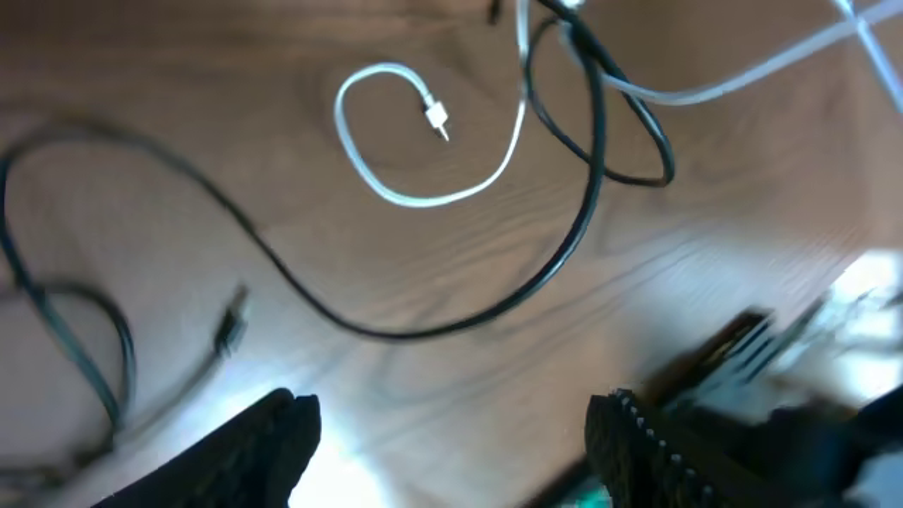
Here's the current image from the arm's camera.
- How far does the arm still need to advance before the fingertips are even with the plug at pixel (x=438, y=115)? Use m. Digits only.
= 0.272
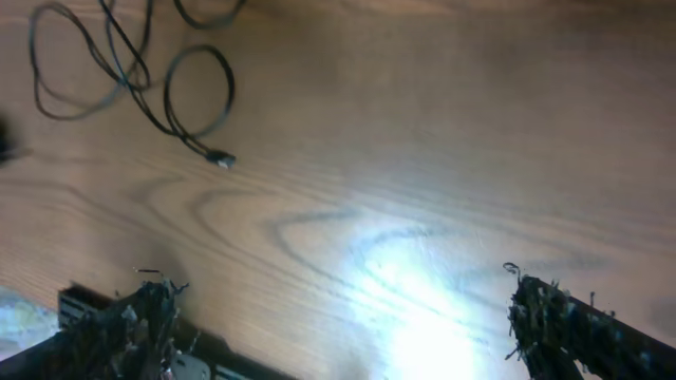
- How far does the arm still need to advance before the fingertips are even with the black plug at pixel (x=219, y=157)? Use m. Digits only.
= 0.294
